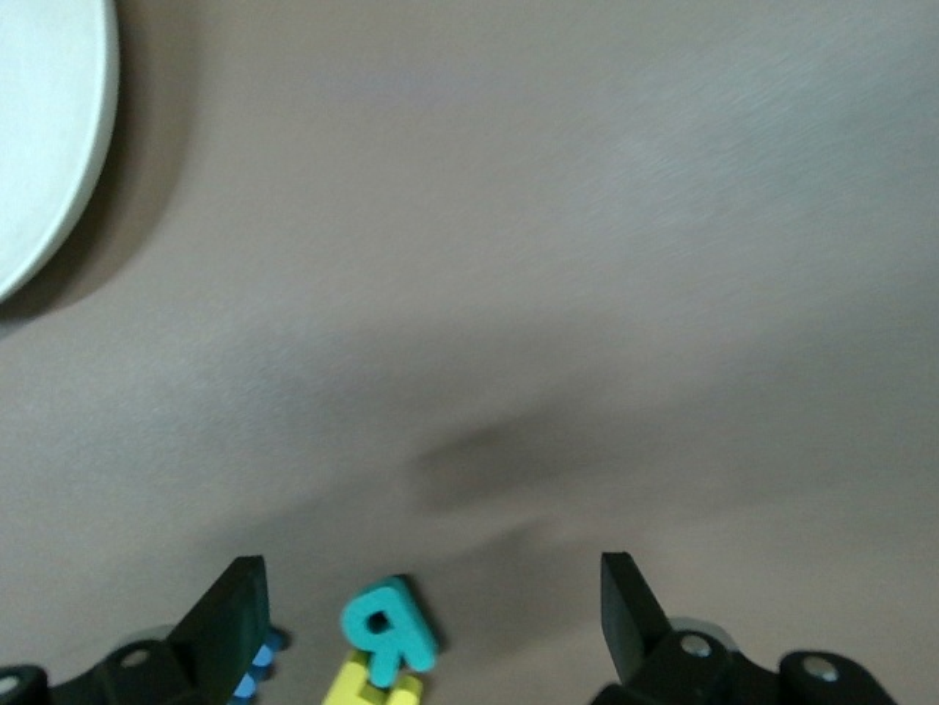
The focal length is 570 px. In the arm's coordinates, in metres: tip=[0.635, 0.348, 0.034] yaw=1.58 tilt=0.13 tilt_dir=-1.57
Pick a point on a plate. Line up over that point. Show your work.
Plate: at (56, 43)
Going straight down, the gripper lands at: (454, 512)
Error right in the image ≈ -0.128 m
Error up in the image ≈ 0.159 m
Image right, in the arm's axes = (cos(yaw), sin(yaw)) = (cos(1.58), sin(1.58)) = (-0.009, 1.000)
Image up, in the arm's axes = (-sin(yaw), cos(yaw)) = (-1.000, -0.009)
Move = error right * image right + error up * image up = -0.128 * (-0.009, 1.000) + 0.159 * (-1.000, -0.009) = (-0.158, -0.129) m
Target = tip + move = (0.635, 0.348) + (-0.158, -0.129) = (0.477, 0.219) m
Length of the move = sqrt((-0.158)^2 + (-0.129)^2) = 0.204 m
Lined up already (within 0.02 m)? 0.204 >= 0.02, so no
